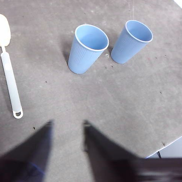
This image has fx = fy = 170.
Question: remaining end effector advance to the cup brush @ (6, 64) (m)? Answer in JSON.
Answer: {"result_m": 0.275}

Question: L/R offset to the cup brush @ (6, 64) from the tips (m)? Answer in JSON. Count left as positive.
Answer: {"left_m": 0.141}

